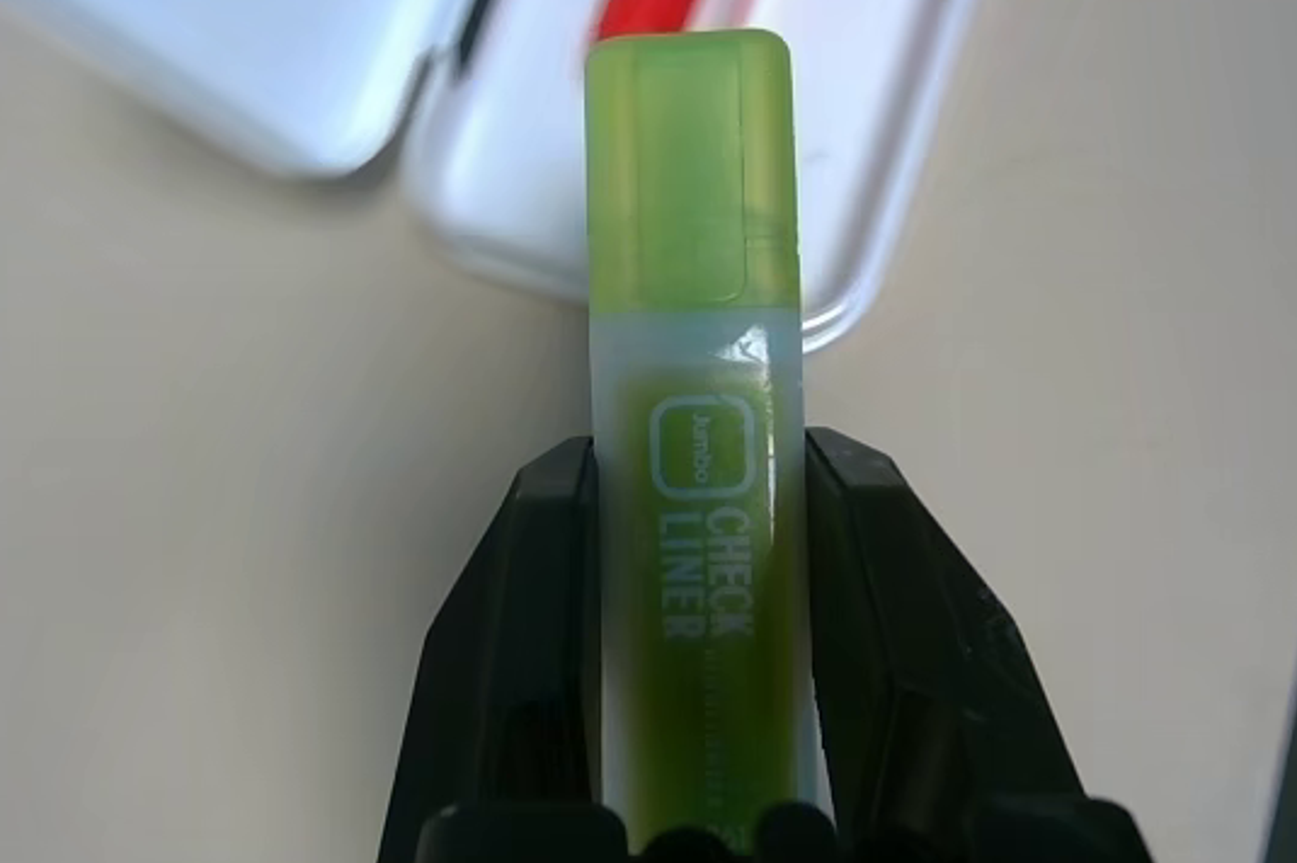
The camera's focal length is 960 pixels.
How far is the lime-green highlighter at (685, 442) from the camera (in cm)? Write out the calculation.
Real size ≈ 2.3 cm
Edge pixels: (595, 445), (801, 439)
Size in the image = √((801 - 595)² + (445 - 439)²) = 206 px
Distance = focal length × real size / size in the image = 960 × 2.3 / 206 = 10.7 cm
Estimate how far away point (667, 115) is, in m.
0.108
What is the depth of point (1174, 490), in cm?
16.5
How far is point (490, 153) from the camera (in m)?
0.179
